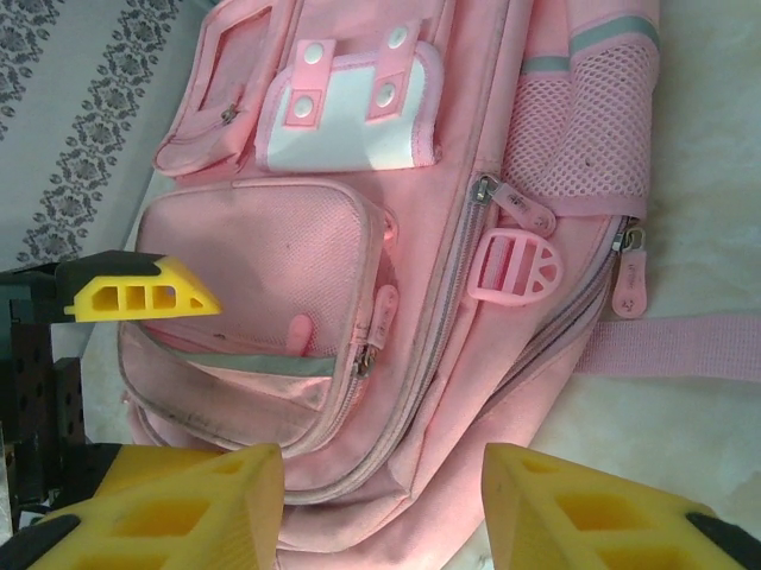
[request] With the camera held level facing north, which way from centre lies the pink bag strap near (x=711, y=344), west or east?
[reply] east
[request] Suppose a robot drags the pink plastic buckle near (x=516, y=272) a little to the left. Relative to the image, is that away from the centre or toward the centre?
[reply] toward the centre
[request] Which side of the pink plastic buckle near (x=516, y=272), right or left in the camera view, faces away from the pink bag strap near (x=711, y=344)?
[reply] left
